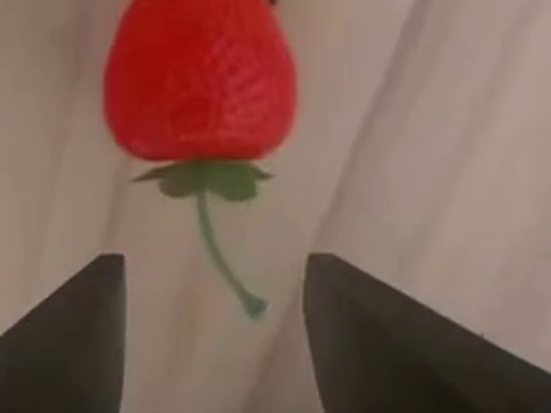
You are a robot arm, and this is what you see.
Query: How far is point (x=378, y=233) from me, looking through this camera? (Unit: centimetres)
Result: Approximately 19.7 centimetres.
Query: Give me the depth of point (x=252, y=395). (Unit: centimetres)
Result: It's 22.2 centimetres away.
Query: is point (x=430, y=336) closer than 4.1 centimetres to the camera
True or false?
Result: False.
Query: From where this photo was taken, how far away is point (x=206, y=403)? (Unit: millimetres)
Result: Depth: 219 millimetres.
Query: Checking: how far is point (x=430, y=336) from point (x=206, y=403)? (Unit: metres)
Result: roughly 0.152 metres
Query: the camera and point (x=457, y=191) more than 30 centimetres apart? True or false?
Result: False.
